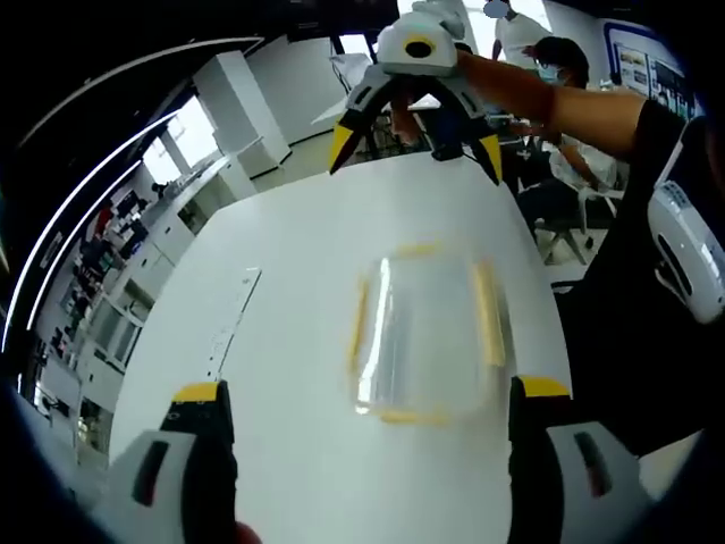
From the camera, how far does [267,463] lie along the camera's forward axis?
0.799ft

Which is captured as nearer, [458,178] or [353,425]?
[353,425]

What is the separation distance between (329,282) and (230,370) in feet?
0.848

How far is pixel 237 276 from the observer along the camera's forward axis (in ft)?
1.831

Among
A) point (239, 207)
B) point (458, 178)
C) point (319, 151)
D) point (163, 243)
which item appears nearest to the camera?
point (458, 178)

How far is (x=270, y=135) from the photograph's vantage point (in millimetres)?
3563

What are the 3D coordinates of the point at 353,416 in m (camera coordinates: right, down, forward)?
(-0.013, 0.185, 0.268)

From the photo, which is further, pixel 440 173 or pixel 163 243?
pixel 163 243

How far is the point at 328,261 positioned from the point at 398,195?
0.764 ft

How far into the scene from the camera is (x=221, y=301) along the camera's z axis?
515 mm

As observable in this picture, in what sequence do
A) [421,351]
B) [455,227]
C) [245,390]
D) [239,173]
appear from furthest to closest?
[239,173]
[455,227]
[245,390]
[421,351]

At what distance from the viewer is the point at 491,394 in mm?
227

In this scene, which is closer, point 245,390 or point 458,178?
point 245,390

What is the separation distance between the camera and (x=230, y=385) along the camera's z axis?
351 millimetres

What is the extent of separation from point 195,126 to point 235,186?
289.9 cm

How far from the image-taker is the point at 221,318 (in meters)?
0.473

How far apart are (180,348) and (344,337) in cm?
46.3

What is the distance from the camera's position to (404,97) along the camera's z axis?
218 millimetres

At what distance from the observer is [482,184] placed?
47.9cm

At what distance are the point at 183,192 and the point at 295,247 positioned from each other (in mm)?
3489

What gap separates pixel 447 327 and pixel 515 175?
99.6 cm

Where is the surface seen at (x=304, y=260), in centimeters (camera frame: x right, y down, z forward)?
(-12.4, -2.4, 50.1)

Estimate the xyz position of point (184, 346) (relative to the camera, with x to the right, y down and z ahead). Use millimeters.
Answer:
(-451, 188, 459)
